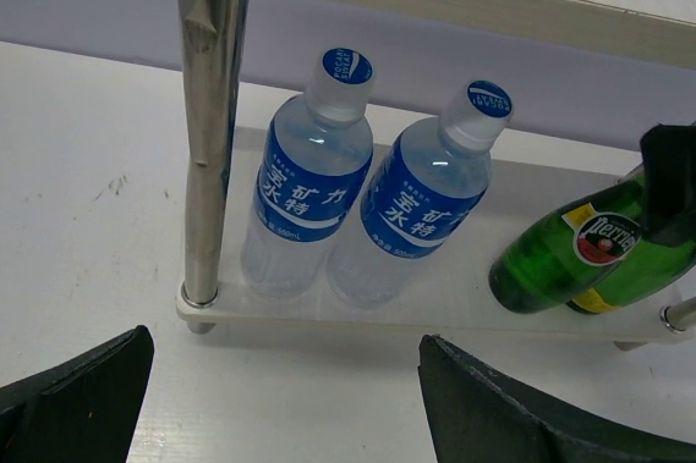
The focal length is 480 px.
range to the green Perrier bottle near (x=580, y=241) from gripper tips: 11.4 inches.
